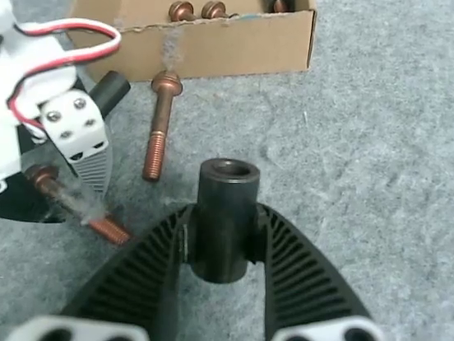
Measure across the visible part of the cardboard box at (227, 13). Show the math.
Physical size ≈ 14.9 cm
Edge pixels: (71, 13), (315, 13)
Size in the image = 315 − 71 = 244 px
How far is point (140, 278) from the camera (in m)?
0.087
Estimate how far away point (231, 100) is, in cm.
24.8
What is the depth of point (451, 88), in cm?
24.3
